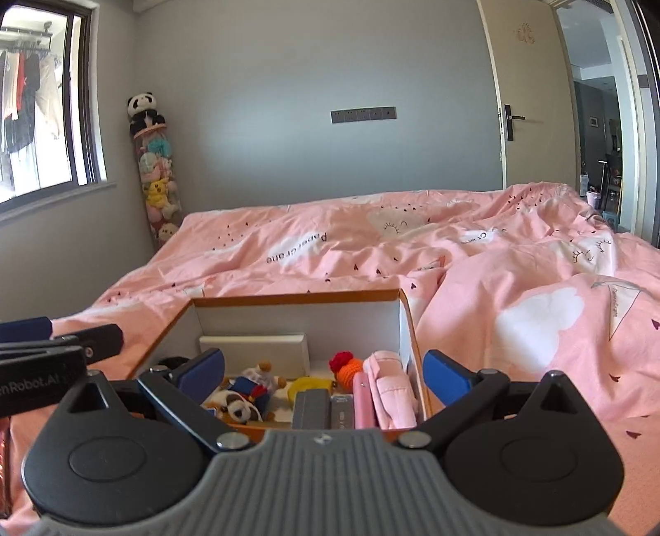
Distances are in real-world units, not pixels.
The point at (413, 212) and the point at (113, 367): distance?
98.2 centimeters.

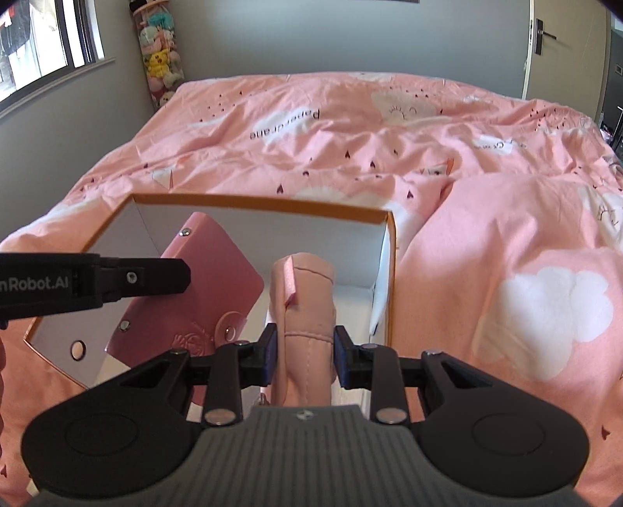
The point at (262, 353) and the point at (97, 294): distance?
6.5 centimeters.

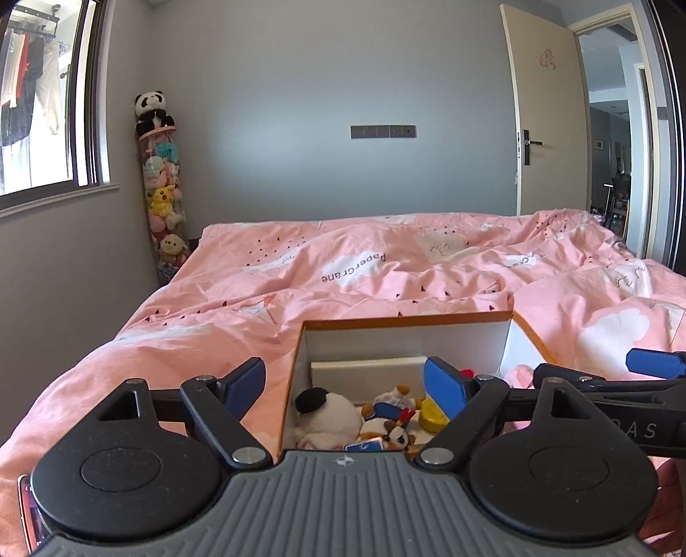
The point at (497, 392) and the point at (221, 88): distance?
249.6 centimeters.

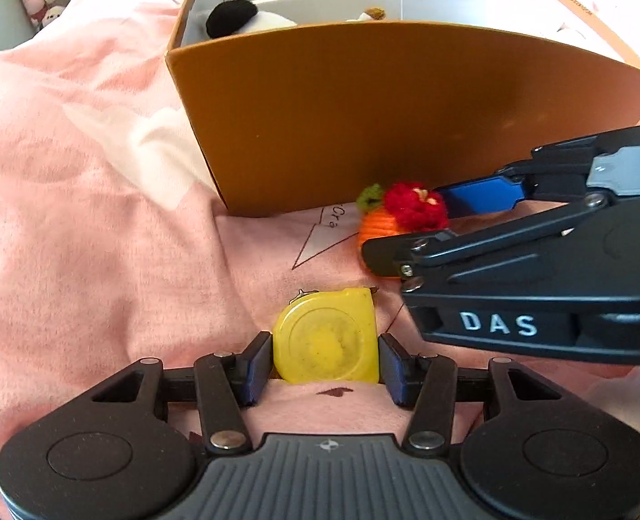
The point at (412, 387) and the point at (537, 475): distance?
5.2 centimeters.

